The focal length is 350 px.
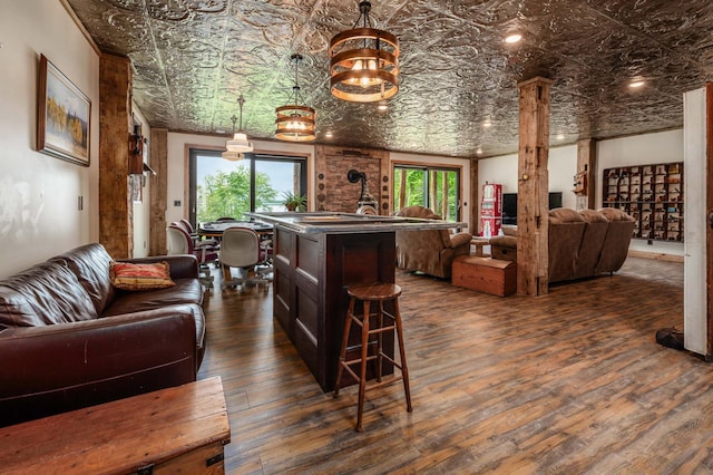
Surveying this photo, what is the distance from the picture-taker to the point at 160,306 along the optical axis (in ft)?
7.75

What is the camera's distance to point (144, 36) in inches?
136

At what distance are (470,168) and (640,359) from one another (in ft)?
32.3

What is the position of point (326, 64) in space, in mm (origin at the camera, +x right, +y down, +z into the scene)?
(-354, -2077, 4156)

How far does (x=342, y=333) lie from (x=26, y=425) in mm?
1483

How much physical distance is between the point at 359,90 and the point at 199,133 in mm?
4679

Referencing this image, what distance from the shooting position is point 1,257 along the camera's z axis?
1.98 m

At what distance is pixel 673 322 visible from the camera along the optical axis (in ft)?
11.2

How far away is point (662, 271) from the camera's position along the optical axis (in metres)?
6.12

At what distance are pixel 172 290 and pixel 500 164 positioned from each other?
1066 centimetres

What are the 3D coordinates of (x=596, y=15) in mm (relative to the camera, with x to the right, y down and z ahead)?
(2111, -1954, 3047)

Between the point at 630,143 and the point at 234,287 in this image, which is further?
the point at 630,143

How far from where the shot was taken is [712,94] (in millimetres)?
2508

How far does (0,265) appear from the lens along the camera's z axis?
1.97 metres

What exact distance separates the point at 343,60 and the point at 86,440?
94.6 inches

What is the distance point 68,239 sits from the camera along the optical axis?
2.95 meters

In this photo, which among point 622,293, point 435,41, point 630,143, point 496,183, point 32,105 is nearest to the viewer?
point 32,105

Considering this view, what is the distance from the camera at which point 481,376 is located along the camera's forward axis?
2.39 metres

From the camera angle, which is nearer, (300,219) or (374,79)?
(374,79)

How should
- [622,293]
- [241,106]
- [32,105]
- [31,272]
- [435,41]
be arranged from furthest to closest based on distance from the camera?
[241,106] > [622,293] > [435,41] > [32,105] > [31,272]

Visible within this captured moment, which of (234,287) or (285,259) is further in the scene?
(234,287)

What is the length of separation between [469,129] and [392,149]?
9.73 ft

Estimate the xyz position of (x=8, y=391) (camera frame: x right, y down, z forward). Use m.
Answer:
(-1.15, 0.51, 1.15)
